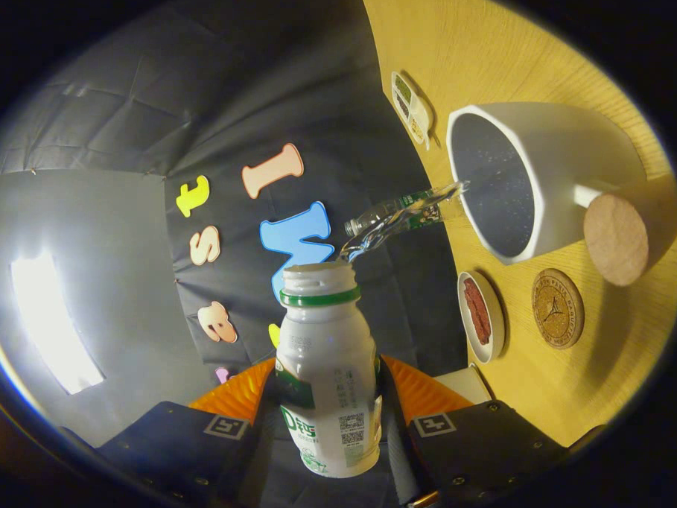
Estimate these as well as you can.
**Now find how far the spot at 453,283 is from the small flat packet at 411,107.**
~54.9 cm.

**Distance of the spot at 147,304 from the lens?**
~109.0 cm.

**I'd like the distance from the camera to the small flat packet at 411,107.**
~39.3 cm.

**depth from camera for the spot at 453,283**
~66.2 cm.

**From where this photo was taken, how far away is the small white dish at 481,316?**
~33.7 cm.

